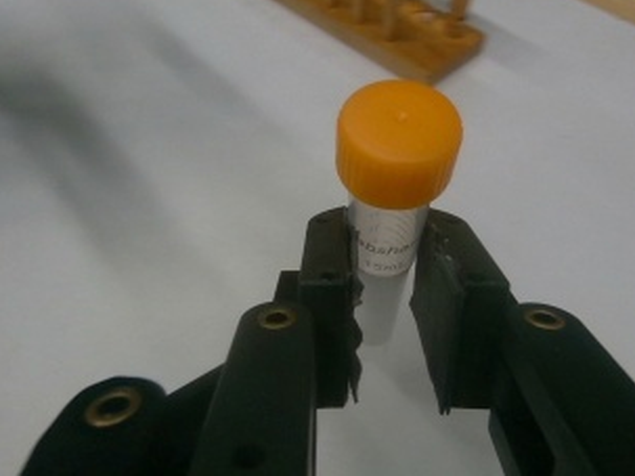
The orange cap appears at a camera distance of 0.064 m.
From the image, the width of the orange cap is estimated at 0.017 m.
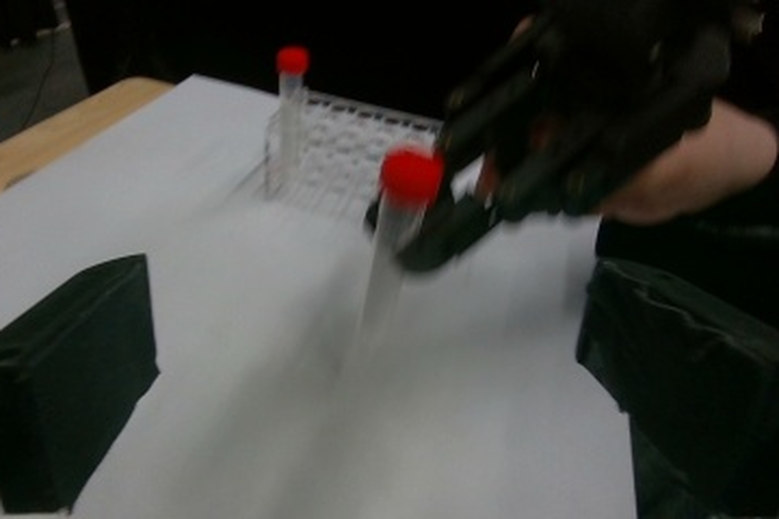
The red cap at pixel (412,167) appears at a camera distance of 0.158 m.
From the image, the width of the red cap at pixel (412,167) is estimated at 0.020 m.
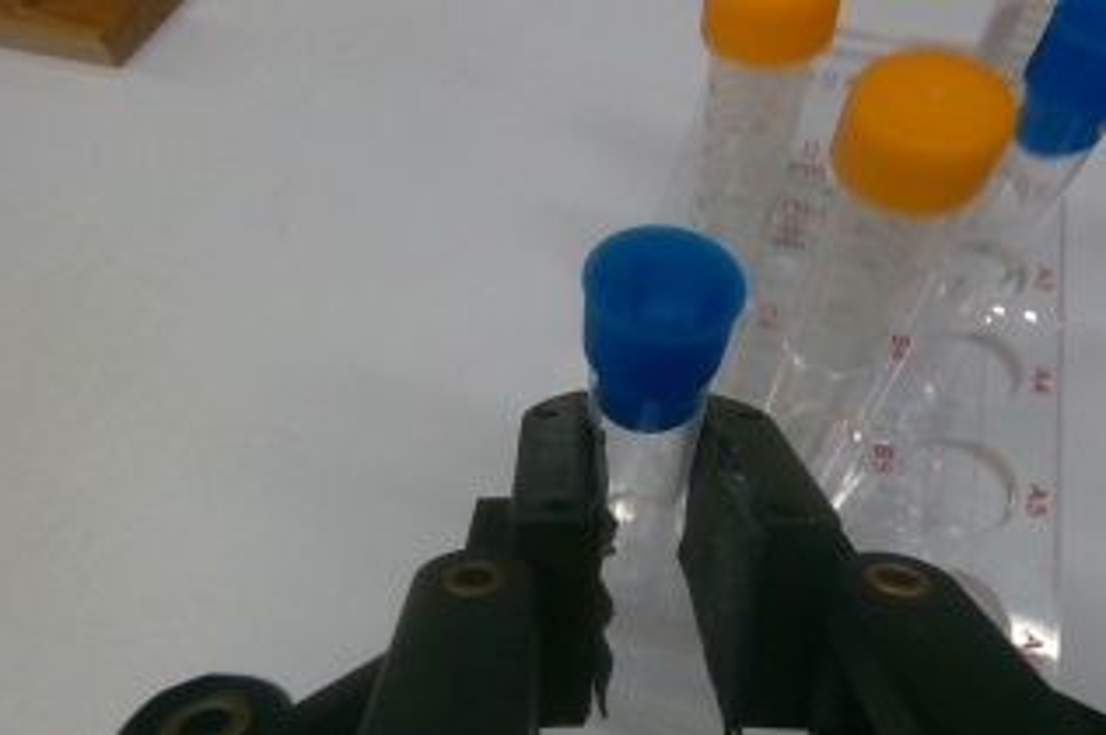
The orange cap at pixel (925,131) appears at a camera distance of 0.093 m.
